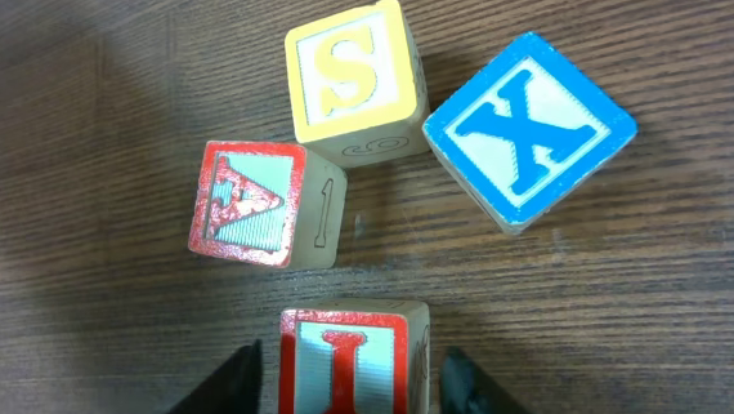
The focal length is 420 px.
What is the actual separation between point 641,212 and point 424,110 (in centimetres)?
5.8

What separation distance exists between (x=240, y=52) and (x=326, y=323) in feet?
0.334

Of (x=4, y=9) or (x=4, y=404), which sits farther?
(x=4, y=9)

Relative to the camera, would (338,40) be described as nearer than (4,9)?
Yes

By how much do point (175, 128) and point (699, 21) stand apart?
0.515 ft

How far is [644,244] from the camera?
0.334 feet

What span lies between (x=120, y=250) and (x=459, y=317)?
0.122 m

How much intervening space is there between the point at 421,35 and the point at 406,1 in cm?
1.2

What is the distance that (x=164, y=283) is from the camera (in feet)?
0.465

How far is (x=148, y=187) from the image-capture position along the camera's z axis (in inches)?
5.86

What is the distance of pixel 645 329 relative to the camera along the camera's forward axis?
0.100 m

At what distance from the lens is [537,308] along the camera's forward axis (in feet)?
0.351

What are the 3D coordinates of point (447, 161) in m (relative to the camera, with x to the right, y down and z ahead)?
(0.017, -0.010, 0.091)

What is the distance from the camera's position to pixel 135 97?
0.511 ft

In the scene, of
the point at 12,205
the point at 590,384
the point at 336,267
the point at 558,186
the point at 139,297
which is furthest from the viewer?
the point at 12,205

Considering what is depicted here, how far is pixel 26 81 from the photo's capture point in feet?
0.578

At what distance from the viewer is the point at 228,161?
105 mm

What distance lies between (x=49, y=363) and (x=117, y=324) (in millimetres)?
37

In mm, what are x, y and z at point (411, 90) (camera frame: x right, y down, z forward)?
(10, -25, 92)

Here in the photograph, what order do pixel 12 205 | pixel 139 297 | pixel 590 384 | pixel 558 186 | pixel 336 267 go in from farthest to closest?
pixel 12 205, pixel 139 297, pixel 336 267, pixel 590 384, pixel 558 186

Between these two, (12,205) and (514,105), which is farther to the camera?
(12,205)

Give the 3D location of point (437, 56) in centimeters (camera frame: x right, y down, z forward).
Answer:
(2.0, -4.4, 12.3)

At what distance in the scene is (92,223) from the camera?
0.508 ft
